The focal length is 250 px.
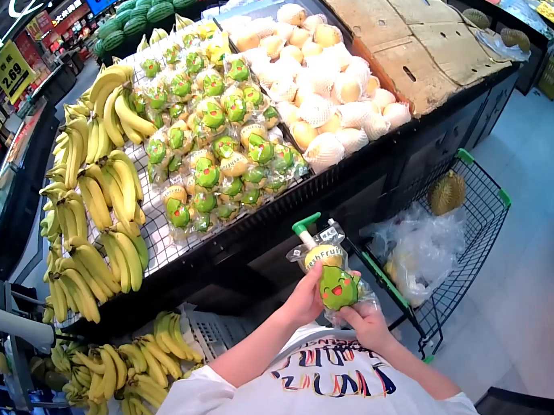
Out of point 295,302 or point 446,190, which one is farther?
point 446,190

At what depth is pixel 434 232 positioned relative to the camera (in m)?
0.973

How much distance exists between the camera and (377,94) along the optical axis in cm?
74.7

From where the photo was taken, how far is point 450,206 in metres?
0.951

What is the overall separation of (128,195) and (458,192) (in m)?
1.297

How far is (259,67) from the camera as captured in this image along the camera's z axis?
0.750m

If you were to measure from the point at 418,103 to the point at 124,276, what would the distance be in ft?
4.064

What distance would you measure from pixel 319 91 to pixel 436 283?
2.540 feet

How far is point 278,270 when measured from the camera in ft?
3.570

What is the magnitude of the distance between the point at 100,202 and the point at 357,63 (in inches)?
38.28

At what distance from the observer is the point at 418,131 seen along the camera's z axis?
2.699ft

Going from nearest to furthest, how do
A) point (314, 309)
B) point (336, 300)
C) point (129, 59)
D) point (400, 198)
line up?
point (336, 300) → point (314, 309) → point (129, 59) → point (400, 198)

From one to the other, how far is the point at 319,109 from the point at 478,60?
121.3 centimetres

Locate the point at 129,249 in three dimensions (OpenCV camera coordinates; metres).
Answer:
(-0.444, 0.127, 0.644)

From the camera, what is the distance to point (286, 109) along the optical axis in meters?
0.737

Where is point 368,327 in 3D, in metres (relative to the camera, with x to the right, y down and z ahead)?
(0.152, 0.210, 0.372)

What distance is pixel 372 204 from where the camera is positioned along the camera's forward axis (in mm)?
1124

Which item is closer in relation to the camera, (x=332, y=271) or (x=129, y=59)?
(x=332, y=271)

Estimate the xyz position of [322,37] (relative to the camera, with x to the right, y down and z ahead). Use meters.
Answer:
(0.155, -0.625, 0.750)

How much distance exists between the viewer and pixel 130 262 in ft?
2.105

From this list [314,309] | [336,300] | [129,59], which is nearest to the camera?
[336,300]

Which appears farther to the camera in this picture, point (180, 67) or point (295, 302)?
point (180, 67)

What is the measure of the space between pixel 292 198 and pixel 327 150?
0.594ft
